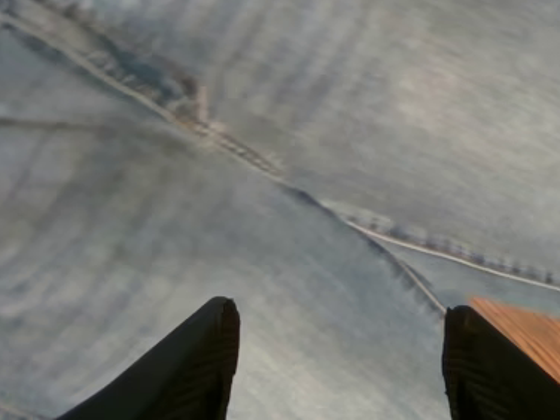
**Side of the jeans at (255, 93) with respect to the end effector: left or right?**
Left

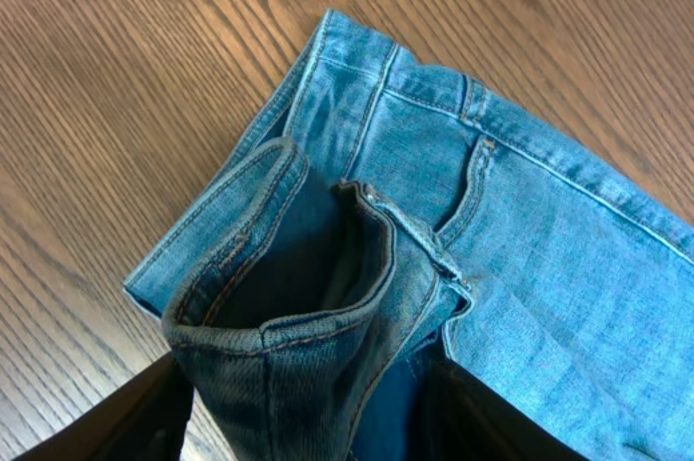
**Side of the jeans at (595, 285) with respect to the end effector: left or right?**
Right

